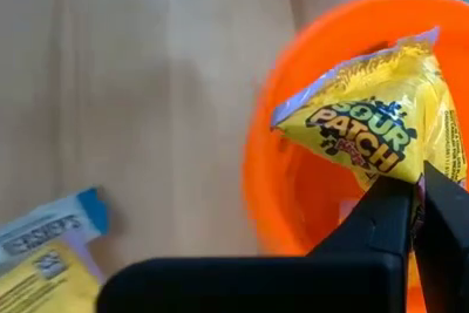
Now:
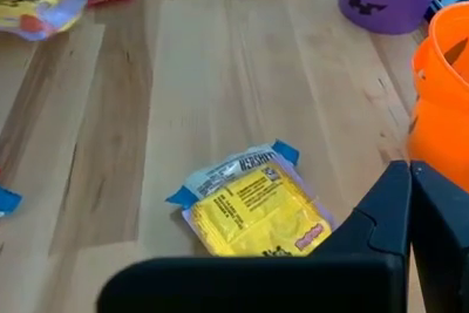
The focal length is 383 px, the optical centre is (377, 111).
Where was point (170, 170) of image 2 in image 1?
out of view
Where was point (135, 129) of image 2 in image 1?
out of view
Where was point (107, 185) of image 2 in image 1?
out of view
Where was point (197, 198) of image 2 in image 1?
out of view
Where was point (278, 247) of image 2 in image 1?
out of view
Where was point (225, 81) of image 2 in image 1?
[38, 70]
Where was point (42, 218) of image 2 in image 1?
out of view
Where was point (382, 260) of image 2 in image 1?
on the gripper
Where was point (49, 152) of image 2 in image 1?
out of view
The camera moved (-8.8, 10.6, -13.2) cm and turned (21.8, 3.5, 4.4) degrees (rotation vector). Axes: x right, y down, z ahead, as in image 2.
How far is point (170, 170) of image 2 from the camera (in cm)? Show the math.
In image 1: out of view, so can't triangulate
Depth ≈ 27.1 cm
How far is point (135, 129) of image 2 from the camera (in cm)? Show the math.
In image 1: out of view, so can't triangulate
Depth ≈ 28.8 cm
